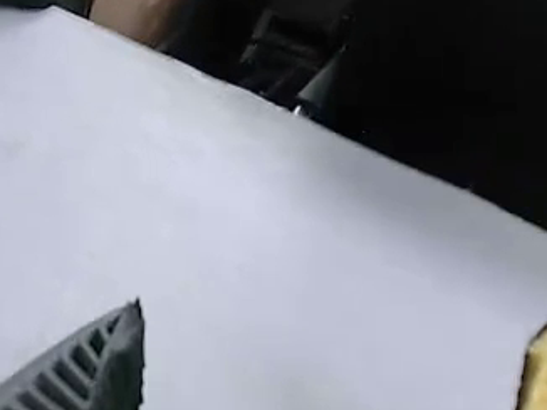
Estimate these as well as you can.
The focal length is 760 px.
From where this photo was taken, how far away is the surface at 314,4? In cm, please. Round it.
Roughly 193 centimeters.
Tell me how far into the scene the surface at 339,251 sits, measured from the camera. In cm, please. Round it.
The depth is 44 centimeters.
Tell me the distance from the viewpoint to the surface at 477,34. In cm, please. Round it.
It's 62 centimeters away.
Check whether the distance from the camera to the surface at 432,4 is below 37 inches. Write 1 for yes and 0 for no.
1
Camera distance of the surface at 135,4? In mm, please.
The depth is 1235 millimeters.
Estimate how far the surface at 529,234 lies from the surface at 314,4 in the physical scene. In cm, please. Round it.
approx 151 centimeters
